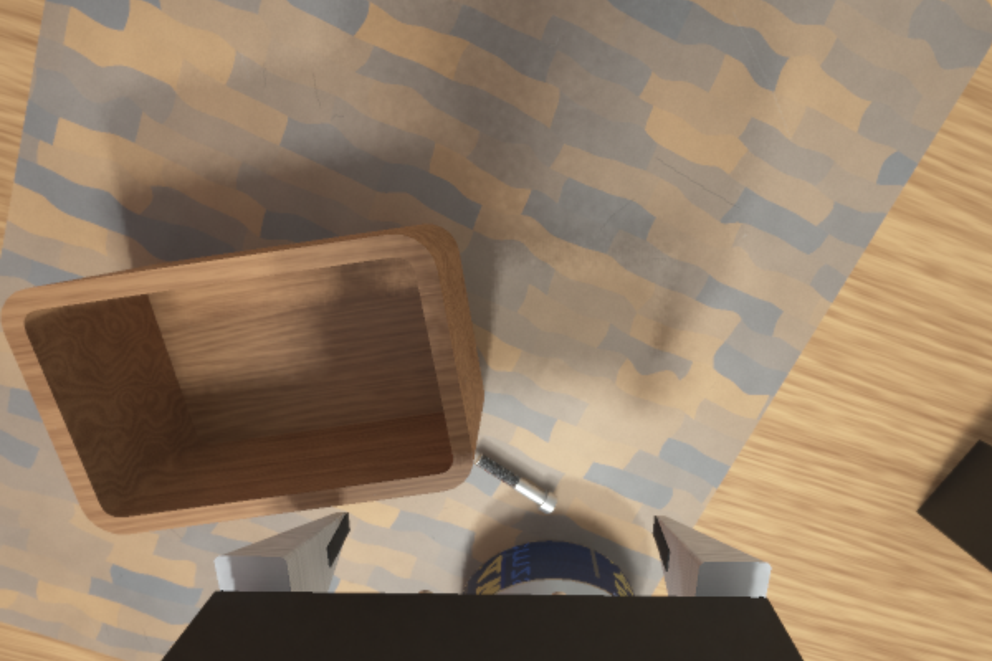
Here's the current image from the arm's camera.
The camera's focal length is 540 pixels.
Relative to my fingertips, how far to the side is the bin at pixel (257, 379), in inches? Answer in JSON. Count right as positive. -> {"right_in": -4.0}
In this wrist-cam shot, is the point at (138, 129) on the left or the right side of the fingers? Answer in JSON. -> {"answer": "left"}
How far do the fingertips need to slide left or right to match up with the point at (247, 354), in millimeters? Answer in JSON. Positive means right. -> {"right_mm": -104}
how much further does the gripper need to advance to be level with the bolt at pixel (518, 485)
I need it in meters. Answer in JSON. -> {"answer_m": 0.043}
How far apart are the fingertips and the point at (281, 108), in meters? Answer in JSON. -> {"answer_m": 0.168}
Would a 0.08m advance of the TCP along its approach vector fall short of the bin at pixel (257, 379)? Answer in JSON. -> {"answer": false}
